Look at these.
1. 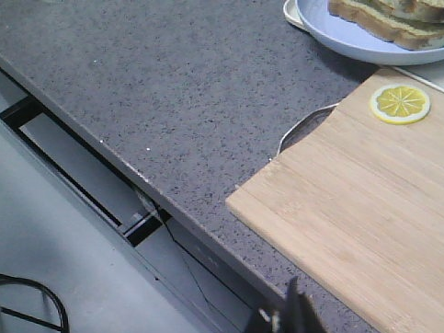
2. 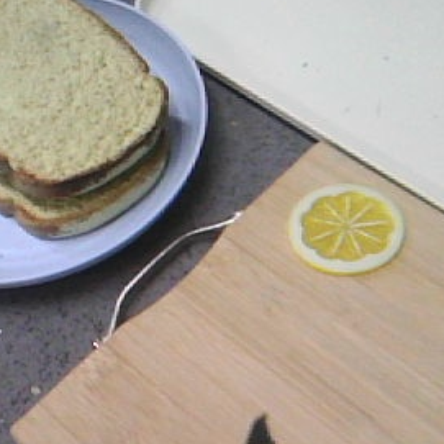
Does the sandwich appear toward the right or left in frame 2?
Left.

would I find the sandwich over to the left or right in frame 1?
Right.

